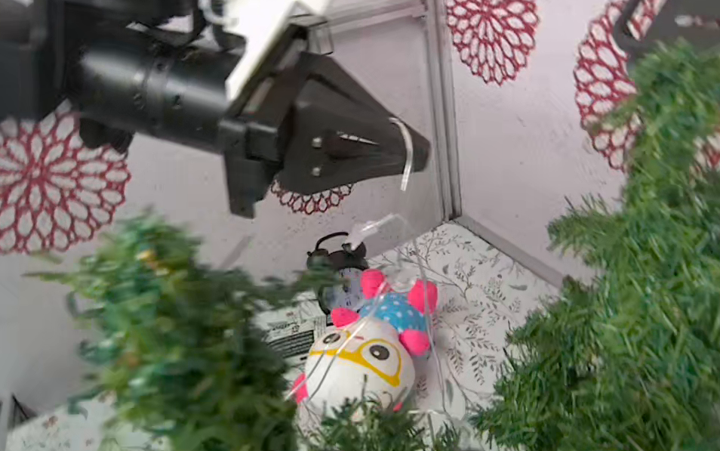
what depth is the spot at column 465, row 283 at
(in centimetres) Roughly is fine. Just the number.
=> 77
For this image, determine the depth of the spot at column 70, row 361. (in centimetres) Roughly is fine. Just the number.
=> 78
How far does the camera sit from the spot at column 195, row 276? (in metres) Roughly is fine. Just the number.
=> 0.13
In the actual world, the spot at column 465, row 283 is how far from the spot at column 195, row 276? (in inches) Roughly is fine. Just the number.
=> 27
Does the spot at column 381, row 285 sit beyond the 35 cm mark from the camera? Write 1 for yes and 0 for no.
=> 1
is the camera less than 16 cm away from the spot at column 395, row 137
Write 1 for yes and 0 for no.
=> 0
